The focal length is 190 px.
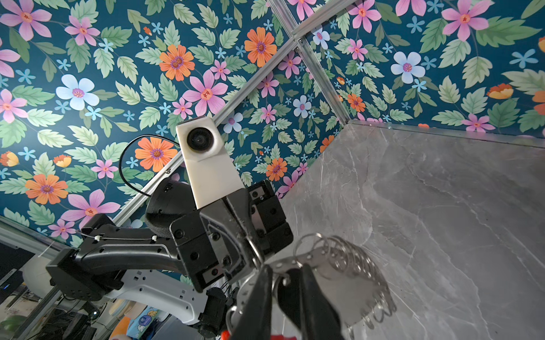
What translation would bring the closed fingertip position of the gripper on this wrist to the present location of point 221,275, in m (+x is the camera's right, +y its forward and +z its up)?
(-0.060, 0.086, -0.049)

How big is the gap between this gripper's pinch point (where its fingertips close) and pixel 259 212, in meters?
0.110

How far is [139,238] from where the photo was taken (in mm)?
304

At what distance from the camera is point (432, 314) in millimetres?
321

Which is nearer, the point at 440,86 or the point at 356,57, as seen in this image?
the point at 440,86

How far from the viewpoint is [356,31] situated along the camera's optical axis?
0.537m

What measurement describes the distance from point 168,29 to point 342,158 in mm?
694

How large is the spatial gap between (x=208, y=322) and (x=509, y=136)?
80.1 centimetres

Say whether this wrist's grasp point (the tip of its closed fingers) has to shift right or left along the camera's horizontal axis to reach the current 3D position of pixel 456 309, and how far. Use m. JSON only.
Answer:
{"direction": "right", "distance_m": 0.275}

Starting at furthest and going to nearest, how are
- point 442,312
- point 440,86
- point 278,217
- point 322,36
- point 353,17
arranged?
point 322,36
point 353,17
point 440,86
point 442,312
point 278,217

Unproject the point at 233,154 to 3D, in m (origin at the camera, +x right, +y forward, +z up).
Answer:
(-0.206, 0.758, 0.036)

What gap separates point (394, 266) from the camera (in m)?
0.399

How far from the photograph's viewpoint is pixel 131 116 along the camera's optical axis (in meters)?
0.597

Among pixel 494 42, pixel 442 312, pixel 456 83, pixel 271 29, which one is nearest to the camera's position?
pixel 442 312

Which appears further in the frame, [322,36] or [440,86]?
[322,36]

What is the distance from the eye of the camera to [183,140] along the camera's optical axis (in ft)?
0.567

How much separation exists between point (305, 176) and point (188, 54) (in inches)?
22.83

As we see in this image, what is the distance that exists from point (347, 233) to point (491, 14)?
492 millimetres

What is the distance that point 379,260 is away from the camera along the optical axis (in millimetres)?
423

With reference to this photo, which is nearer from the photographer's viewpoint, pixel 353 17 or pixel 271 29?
pixel 353 17

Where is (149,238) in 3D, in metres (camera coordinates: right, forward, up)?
(-0.215, 0.301, -0.110)

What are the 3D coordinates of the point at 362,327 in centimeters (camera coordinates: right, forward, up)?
(14.7, 37.0, -29.7)

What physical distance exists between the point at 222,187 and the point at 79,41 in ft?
2.250

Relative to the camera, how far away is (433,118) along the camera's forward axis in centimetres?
55.1

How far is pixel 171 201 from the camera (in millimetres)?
239

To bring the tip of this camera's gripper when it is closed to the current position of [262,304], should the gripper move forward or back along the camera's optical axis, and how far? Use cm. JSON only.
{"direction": "back", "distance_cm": 2.8}

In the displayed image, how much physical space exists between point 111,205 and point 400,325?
84.5cm
